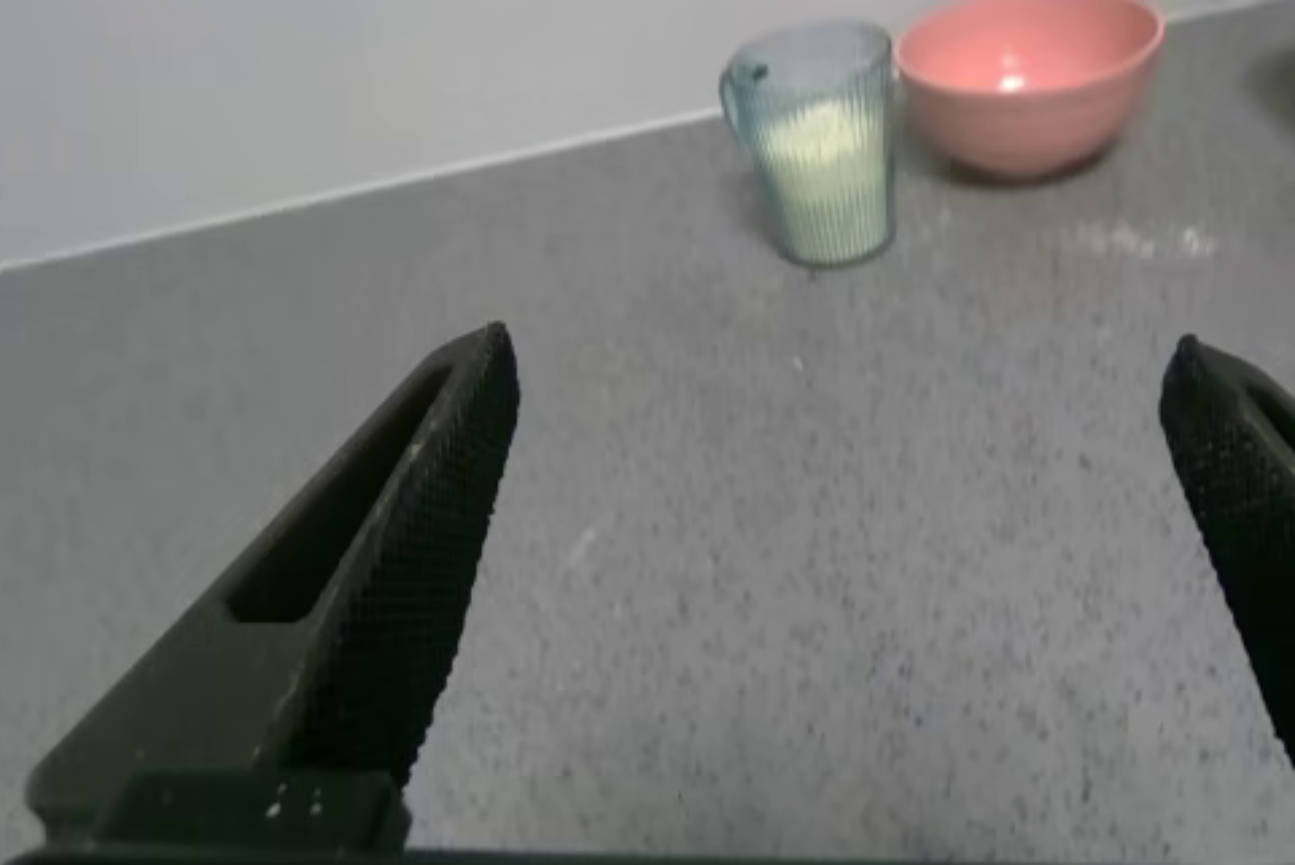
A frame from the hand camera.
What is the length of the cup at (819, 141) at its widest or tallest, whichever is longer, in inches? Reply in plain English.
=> Judging from the image, the cup at (819, 141) is about 5.1 in long.
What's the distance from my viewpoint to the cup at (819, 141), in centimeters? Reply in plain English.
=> Along the camera's viewing axis, the cup at (819, 141) is 43.2 cm out.
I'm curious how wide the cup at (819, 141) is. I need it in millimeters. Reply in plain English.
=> The cup at (819, 141) is roughly 81 mm across.
